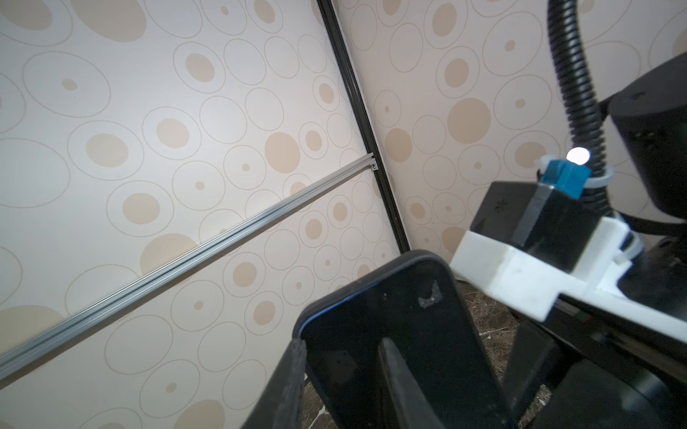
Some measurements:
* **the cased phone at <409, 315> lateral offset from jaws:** right: 30 millimetres
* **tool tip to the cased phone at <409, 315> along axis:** 11 millimetres
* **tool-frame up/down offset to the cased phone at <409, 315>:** up: 7 millimetres
